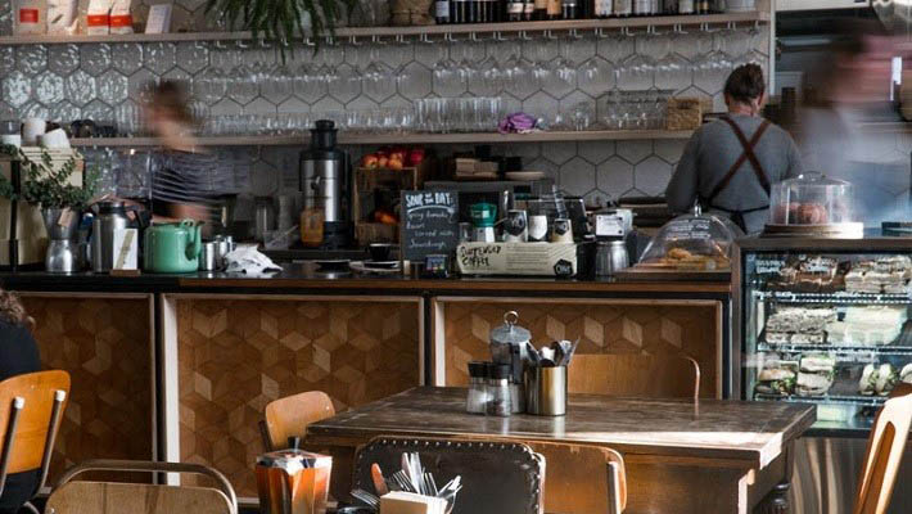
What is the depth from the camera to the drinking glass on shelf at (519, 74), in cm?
781.2
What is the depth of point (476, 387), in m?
3.375
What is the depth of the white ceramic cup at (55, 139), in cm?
591.0
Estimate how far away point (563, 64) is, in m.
7.785
